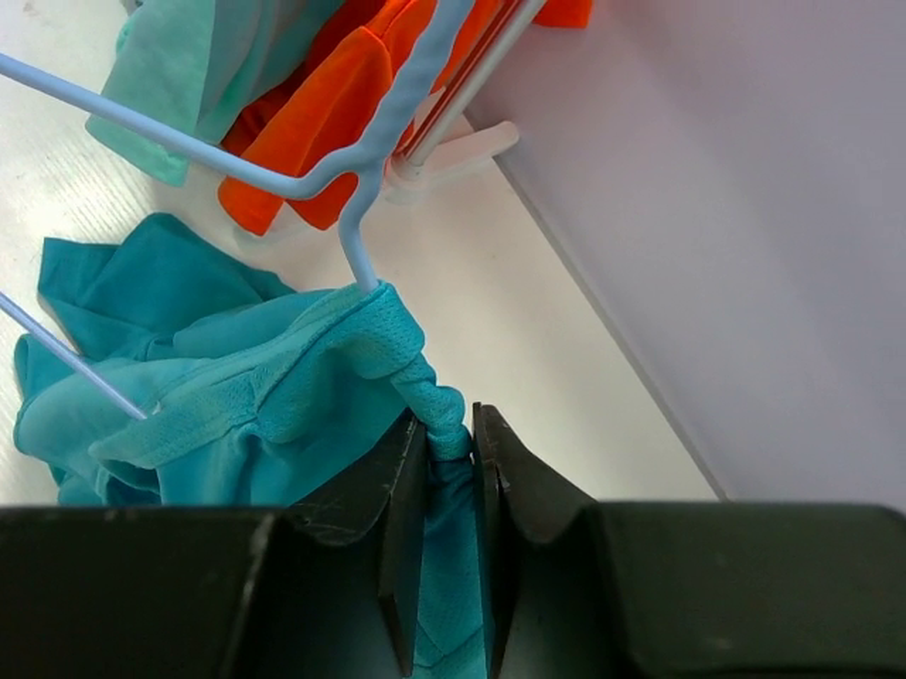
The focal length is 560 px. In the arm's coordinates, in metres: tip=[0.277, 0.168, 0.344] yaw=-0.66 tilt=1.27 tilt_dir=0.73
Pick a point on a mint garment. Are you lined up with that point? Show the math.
Mint garment: pixel (269, 385)
Going straight down, the gripper lands at: (226, 501)
Offset right in the image: about -0.043 m (measured parallel to the ground, though from here the point appears right of the landing spot)
Offset up in the image: about 0.007 m
Image right, in the arm's axes = (cos(yaw), sin(yaw)) = (cos(-0.66), sin(-0.66)) = (0.790, -0.613)
Image up, in the arm's axes = (-sin(yaw), cos(yaw)) = (0.613, 0.790)
Move = offset right * image right + offset up * image up = -0.043 * (0.790, -0.613) + 0.007 * (0.613, 0.790) = (-0.030, 0.032) m
Target = tip + move = (0.277, 0.168) + (-0.030, 0.032) = (0.247, 0.200) m
Distance to move = sqrt((-0.030)^2 + 0.032^2) = 0.044 m
Lined up (within 0.02 m)? 0.044 >= 0.02, so no
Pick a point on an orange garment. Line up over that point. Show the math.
Orange garment: pixel (319, 112)
Going straight down, the gripper lands at: (226, 501)
Offset right in the image: about -0.016 m (measured parallel to the ground, though from here the point appears right of the landing spot)
Offset up in the image: about 0.186 m
Image right, in the arm's axes = (cos(yaw), sin(yaw)) = (cos(-0.66), sin(-0.66)) = (0.790, -0.613)
Image up, in the arm's axes = (-sin(yaw), cos(yaw)) = (0.613, 0.790)
Move = offset right * image right + offset up * image up = -0.016 * (0.790, -0.613) + 0.186 * (0.613, 0.790) = (0.101, 0.157) m
Target = tip + move = (0.277, 0.168) + (0.101, 0.157) = (0.378, 0.325) m
Distance to move = sqrt(0.101^2 + 0.157^2) = 0.187 m
Lined up already (within 0.02 m)? 0.187 >= 0.02, so no
